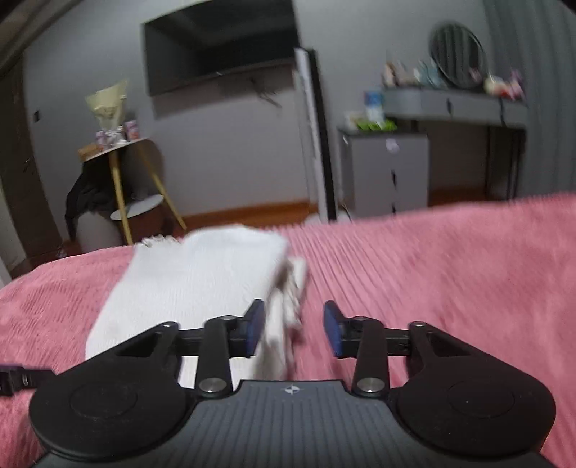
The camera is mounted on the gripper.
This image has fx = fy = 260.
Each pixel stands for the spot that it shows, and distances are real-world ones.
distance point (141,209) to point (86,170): 0.56 m.
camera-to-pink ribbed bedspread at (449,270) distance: 0.28 m.
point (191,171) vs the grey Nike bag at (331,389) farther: No grey Nike bag visible.
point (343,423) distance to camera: 0.05 m.
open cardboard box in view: False.
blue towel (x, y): No blue towel visible.
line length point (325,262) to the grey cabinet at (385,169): 1.03 m.
